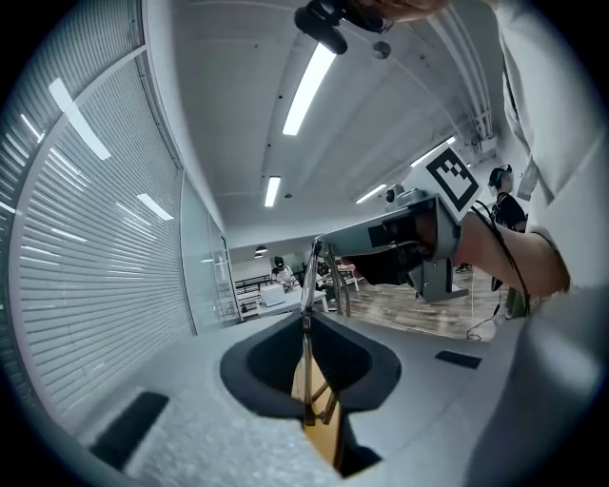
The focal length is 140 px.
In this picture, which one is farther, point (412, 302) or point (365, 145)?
point (365, 145)

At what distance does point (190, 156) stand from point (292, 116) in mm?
1266

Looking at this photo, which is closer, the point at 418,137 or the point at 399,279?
the point at 399,279

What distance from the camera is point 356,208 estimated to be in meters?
5.881

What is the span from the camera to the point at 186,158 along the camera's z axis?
41.87 inches

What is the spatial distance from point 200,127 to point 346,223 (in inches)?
212.75

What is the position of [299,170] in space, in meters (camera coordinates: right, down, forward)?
(-0.134, -1.996, 3.741)

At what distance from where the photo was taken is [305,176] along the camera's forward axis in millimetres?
4065

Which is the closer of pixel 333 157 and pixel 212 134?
pixel 212 134

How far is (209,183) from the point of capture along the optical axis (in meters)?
2.322

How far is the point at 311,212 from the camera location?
17.181 ft

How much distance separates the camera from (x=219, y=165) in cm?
268.2

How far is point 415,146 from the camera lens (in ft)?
10.324

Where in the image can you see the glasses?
[305, 314]

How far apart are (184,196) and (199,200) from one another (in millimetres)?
590

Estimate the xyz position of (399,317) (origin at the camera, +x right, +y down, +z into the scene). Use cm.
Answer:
(160.1, 126.2, 200.4)

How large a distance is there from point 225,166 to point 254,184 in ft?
3.370

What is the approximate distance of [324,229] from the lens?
5378mm
